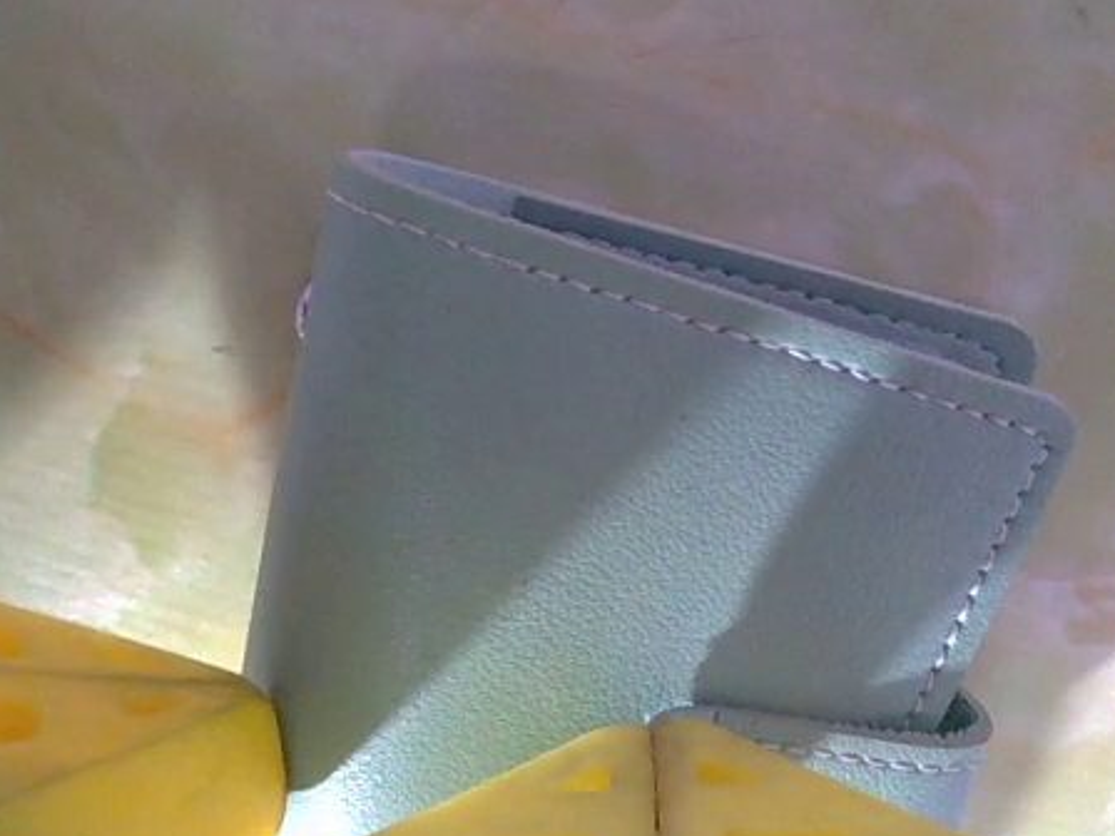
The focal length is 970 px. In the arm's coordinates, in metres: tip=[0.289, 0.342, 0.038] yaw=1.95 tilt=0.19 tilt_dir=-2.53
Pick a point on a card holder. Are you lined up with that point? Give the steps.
Card holder: pixel (630, 491)
Going straight down, the gripper lands at: (661, 642)
Gap right in the picture ≈ -0.002 m
Gap up in the picture ≈ 0.028 m
Picture right, in the arm's axes = (cos(yaw), sin(yaw)) = (cos(1.95), sin(1.95)) = (-0.370, 0.929)
Picture up, in the arm's axes = (-sin(yaw), cos(yaw)) = (-0.929, -0.370)
Move = gap right · picture right + gap up · picture up = -0.002 · (-0.370, 0.929) + 0.028 · (-0.929, -0.370) = (-0.025, -0.012) m
New position = tip + move = (0.289, 0.342) + (-0.025, -0.012) = (0.264, 0.330) m
Distance to move = √((-0.025)² + (-0.012)²) = 0.028 m
Lined up (within 0.02 m)? 0.028 ≥ 0.02, so no
